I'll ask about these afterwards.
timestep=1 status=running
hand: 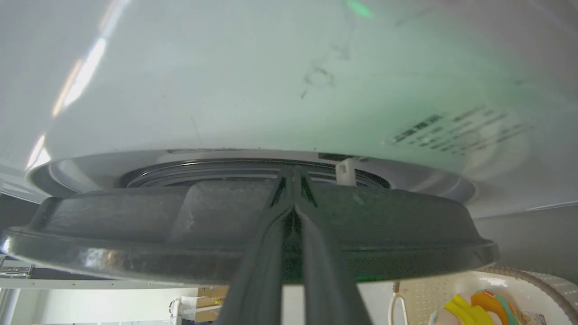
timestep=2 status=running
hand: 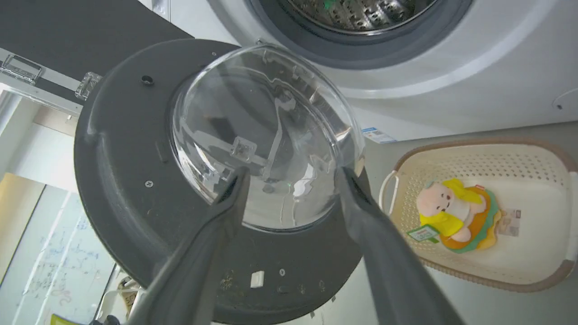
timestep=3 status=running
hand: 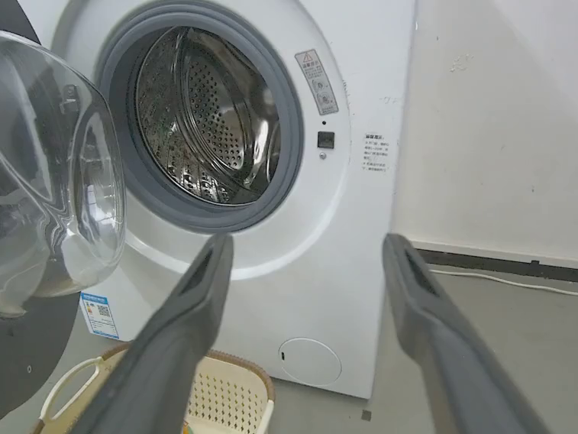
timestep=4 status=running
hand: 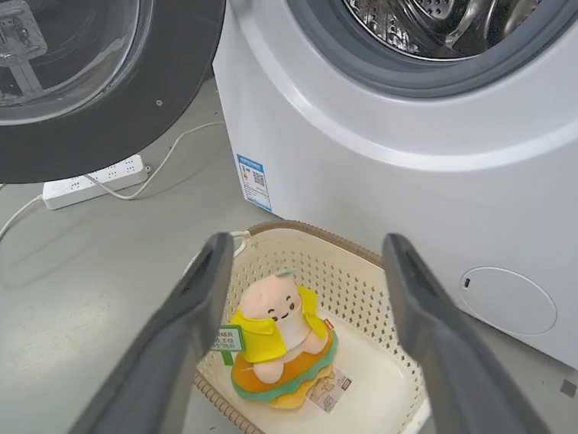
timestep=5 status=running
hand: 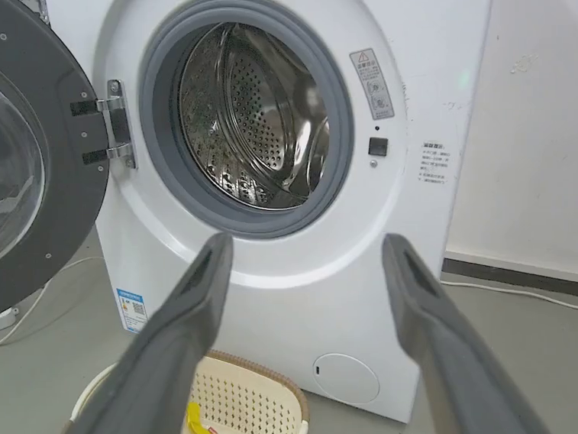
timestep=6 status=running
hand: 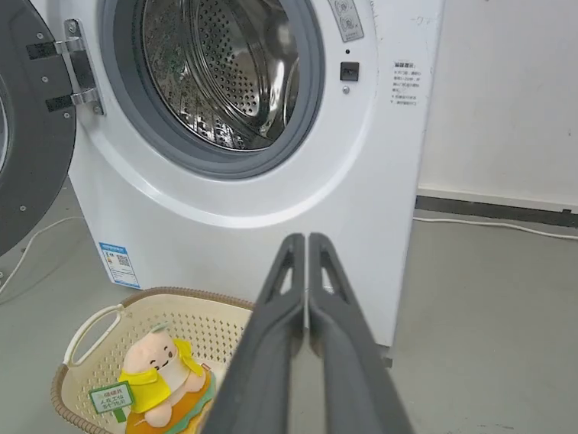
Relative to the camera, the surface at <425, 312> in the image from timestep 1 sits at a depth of 46 centimeters.
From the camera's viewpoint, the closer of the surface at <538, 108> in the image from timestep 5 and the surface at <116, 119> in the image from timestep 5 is the surface at <116, 119> in the image from timestep 5.
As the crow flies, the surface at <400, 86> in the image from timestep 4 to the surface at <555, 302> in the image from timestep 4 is 30 centimeters.
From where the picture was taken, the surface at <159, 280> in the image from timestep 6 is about 76 centimeters away.
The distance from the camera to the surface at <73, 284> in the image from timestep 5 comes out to 105 centimeters.
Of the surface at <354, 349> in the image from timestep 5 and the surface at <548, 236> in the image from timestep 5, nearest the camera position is the surface at <354, 349> in the image from timestep 5.
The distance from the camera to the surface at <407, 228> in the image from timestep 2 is 47 centimeters.
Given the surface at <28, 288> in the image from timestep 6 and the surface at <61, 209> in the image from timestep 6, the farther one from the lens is the surface at <61, 209> in the image from timestep 6.
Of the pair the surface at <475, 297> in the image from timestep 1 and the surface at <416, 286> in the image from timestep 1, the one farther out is the surface at <416, 286> in the image from timestep 1.
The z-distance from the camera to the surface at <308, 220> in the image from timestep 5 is 54 centimeters.
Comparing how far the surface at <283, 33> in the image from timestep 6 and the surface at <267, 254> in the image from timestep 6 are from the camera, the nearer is the surface at <267, 254> in the image from timestep 6.
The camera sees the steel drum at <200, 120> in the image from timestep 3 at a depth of 89 centimeters.
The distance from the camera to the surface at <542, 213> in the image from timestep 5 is 89 centimeters.
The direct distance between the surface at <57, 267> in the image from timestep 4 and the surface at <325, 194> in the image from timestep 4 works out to 55 centimeters.
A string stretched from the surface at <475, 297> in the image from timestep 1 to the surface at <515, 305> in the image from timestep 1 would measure 6 centimeters.
